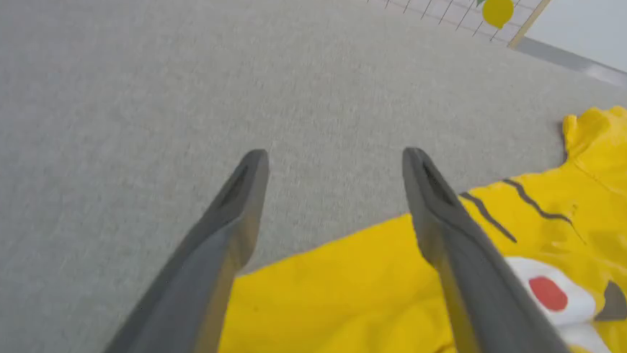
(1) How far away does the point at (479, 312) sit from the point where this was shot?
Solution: 6.5 cm
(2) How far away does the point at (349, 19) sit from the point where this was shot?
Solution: 33.7 cm
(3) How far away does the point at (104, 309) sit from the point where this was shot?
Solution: 16.8 cm
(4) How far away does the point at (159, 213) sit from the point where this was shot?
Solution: 19.3 cm
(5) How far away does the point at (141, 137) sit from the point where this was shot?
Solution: 21.2 cm
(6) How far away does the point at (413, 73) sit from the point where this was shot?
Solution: 30.4 cm
